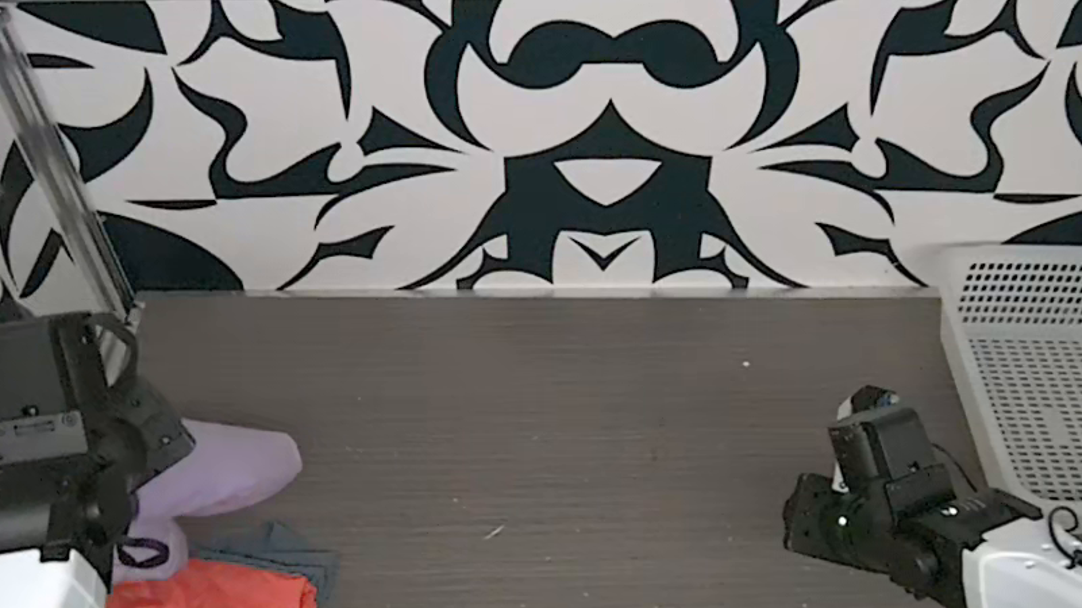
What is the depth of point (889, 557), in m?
0.684
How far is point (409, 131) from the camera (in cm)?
111.1
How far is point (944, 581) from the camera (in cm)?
65.4
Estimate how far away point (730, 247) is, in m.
1.240
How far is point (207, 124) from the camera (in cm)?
110.2
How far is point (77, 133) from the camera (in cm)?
111.5
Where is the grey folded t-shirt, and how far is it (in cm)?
(296, 550), 100.6 cm
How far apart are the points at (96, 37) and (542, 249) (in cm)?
52.0
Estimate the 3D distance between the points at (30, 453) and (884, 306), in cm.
98.4
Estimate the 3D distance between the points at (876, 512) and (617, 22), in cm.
57.8
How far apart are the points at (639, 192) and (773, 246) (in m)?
0.186
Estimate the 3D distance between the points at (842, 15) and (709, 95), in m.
0.151
